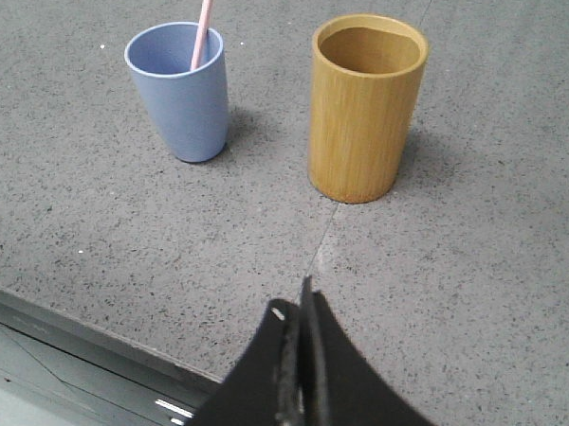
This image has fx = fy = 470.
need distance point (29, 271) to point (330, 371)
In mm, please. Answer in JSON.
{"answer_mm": 357}
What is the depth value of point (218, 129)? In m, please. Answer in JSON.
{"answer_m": 0.417}
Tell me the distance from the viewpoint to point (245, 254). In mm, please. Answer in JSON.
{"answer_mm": 376}
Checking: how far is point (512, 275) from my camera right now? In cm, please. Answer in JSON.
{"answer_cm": 35.8}
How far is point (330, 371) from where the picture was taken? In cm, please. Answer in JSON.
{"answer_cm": 8.0}
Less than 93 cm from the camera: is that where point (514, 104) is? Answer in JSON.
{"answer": true}
